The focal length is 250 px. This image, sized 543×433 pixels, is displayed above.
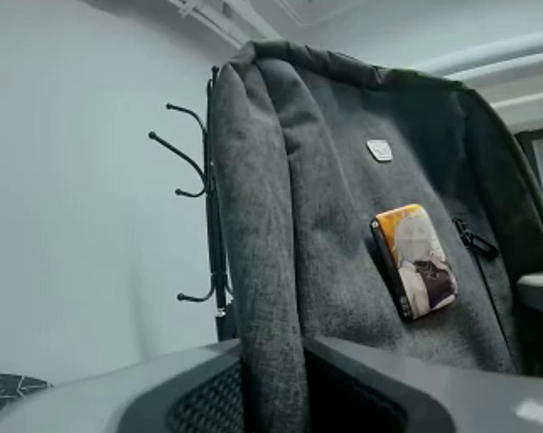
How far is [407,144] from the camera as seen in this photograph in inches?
7.14

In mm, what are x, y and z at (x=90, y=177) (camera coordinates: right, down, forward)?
(-897, -191, 1108)

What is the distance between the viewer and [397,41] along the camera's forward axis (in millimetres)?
1563

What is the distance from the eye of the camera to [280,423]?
0.074 meters

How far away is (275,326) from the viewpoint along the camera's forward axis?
87 mm

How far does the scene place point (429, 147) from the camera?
0.612 ft

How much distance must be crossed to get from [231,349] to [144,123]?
1597 mm

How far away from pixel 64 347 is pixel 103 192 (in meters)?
0.761

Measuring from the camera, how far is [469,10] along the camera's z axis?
1241mm

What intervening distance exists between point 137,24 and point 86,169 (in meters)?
1.050

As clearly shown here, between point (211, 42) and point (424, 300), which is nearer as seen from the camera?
point (424, 300)

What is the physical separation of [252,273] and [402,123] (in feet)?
0.588

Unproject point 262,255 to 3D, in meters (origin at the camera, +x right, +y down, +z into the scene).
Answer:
(-0.004, 0.015, 0.096)

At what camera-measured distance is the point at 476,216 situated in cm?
16.8

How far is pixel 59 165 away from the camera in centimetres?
98.9

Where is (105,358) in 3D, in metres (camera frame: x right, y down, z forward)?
(-0.817, 0.693, 1.032)

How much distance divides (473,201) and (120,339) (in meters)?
1.470

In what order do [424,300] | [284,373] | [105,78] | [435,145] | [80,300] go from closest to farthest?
[284,373] → [424,300] → [435,145] → [80,300] → [105,78]

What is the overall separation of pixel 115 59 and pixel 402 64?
1.878m

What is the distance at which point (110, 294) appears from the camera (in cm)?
111.7

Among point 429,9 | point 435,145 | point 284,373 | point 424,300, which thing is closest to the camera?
point 284,373

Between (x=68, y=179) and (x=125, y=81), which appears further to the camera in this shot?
(x=125, y=81)

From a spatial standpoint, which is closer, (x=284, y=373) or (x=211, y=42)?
(x=284, y=373)
